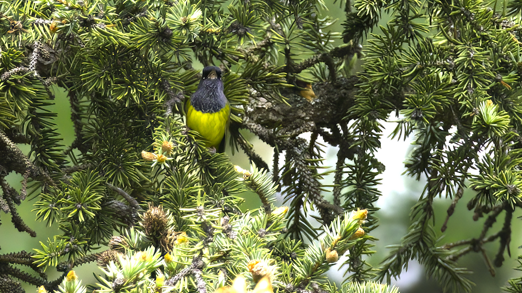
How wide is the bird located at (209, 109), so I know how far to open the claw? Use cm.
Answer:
5.1 centimetres
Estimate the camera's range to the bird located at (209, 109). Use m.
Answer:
0.881 metres
